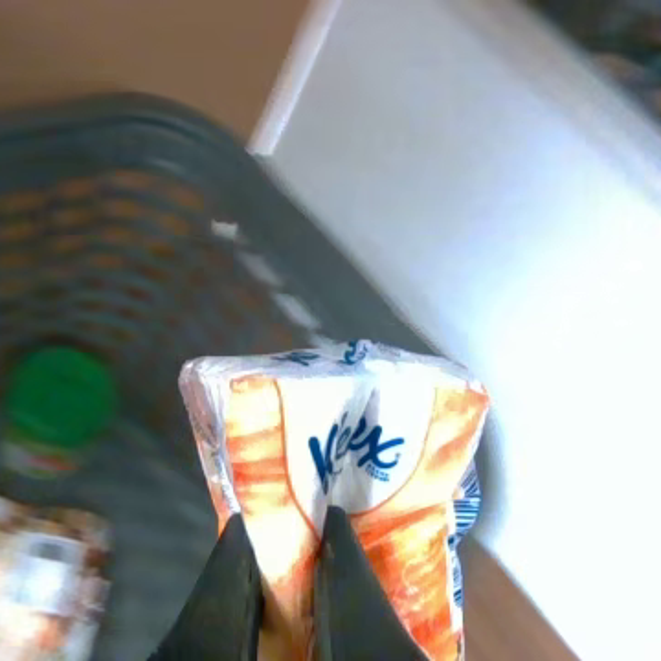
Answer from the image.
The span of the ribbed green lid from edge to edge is 6.8 cm.
